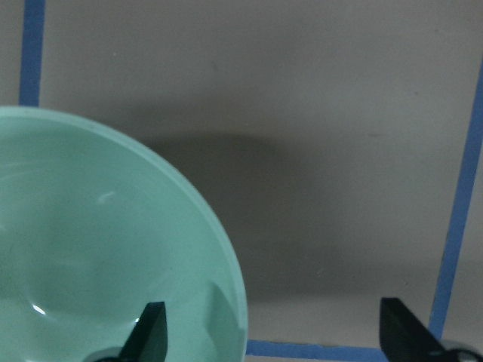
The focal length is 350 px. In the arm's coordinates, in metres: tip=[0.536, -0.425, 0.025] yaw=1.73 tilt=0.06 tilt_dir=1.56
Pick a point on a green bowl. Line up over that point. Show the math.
Green bowl: at (108, 233)
Going straight down, the gripper lands at: (262, 279)
Offset right in the image ≈ -0.078 m
Offset up in the image ≈ 0.032 m
Image right, in the arm's axes = (cos(yaw), sin(yaw)) = (cos(1.73), sin(1.73)) = (-0.159, 0.987)
Image up, in the arm's axes = (-sin(yaw), cos(yaw)) = (-0.987, -0.159)
Move = offset right * image right + offset up * image up = -0.078 * (-0.159, 0.987) + 0.032 * (-0.987, -0.159) = (-0.019, -0.082) m
Target = tip + move = (0.536, -0.425) + (-0.019, -0.082) = (0.517, -0.507) m
Length of the move = sqrt((-0.019)^2 + (-0.082)^2) = 0.084 m
Lined up before moving (within 0.02 m)? 0.084 >= 0.02, so no
